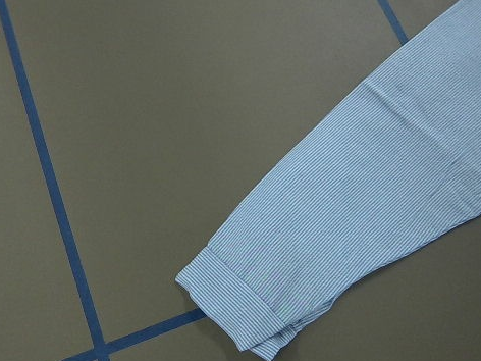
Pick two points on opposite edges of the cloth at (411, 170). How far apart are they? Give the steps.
Actual span ≈ 17.1 cm
Endpoints: (350, 93), (455, 226)
Span in the image = √((455 − 350)² + (226 − 93)²) = 169 px
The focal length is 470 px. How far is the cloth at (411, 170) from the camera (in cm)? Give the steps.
Depth = focal length × actual span / span in the image = 470 × 17.1 / 169 = 47.6 cm
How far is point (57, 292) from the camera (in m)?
0.44
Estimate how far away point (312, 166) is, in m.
0.48
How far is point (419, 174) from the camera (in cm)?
47.9
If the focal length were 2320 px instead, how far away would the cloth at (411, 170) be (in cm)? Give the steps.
Depth = focal length × actual span / span in the image = 2320 × 17.1 / 169 = 234.7 cm
